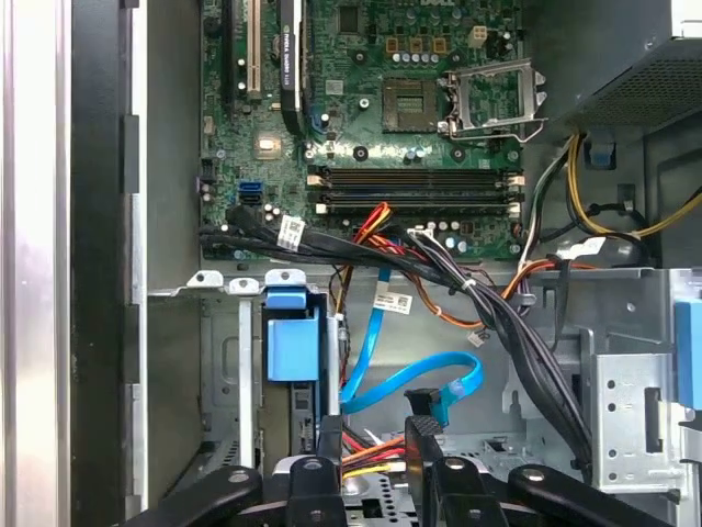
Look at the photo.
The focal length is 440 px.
Question: Checking: how far is the spot at pixel (57, 137) from the motherboard seen at (362, 121)?
Answer: 24.1 centimeters

Question: In this picture, how far from the camera is the spot at pixel (626, 41)?
Answer: 22.8 centimeters

Question: What's the depth of the motherboard seen at (362, 121) in this frame?
Answer: 33.3 centimeters

Question: Depth reading at the spot at pixel (308, 415)?
Answer: 19.2 centimeters

Question: How far would I have to move to get from the spot at pixel (188, 411) to the spot at pixel (31, 46) in a straight line?
Answer: 30.9 centimeters

Question: What's the depth of the spot at pixel (31, 46) in this frame?
Answer: 33.9 centimeters

